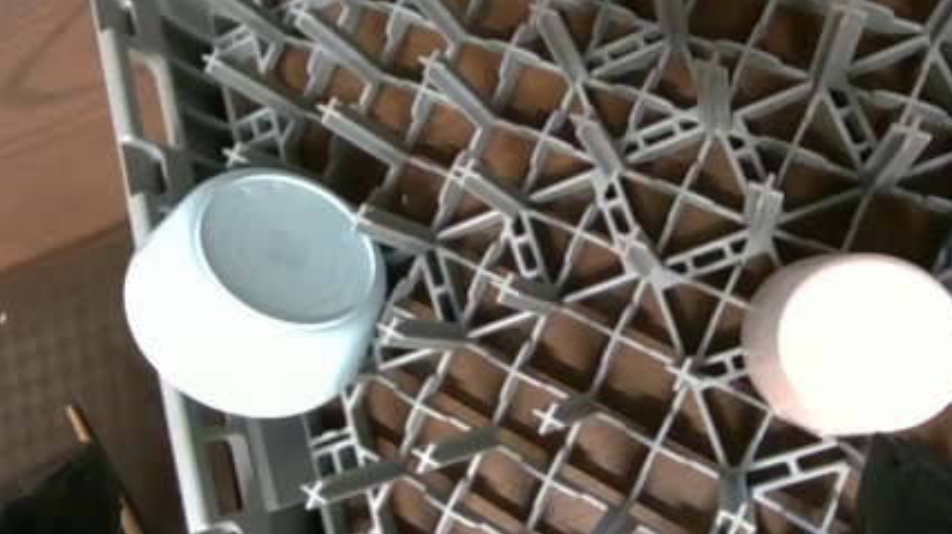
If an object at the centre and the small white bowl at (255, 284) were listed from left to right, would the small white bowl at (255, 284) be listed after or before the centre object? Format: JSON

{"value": "before"}

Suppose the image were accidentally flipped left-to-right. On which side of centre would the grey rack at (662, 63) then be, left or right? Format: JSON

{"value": "left"}

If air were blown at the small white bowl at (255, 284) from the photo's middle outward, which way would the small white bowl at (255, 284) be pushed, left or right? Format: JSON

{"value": "left"}

